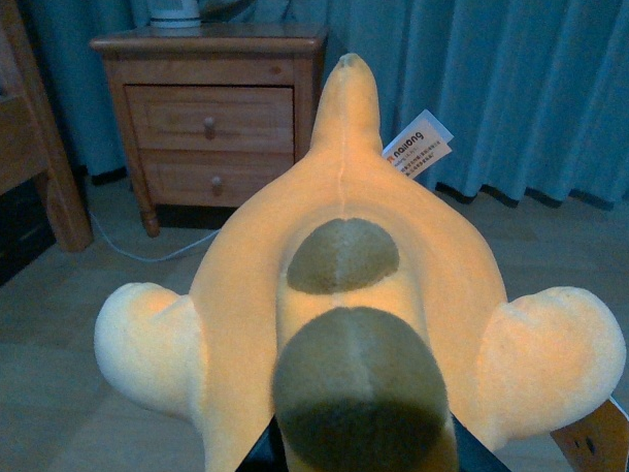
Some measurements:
Q: Please tell me the depth of the orange-yellow plush animal near 342,226 as seen from the camera.
A: About 8.1 cm
Q: Less than 20 cm between the lens and pixel 547,315?
A: Yep
Q: distance from the orange-yellow plush animal near 342,226 to pixel 1,415?
A: About 82.5 cm
Q: How far from the camera would you say pixel 162,245 is?
A: About 106.4 cm
Q: Give the 3D distance separating pixel 217,7 and pixel 162,245.
A: About 66.3 cm
Q: Of the two, pixel 540,45 and pixel 1,415, which one is farther back?
A: Pixel 540,45
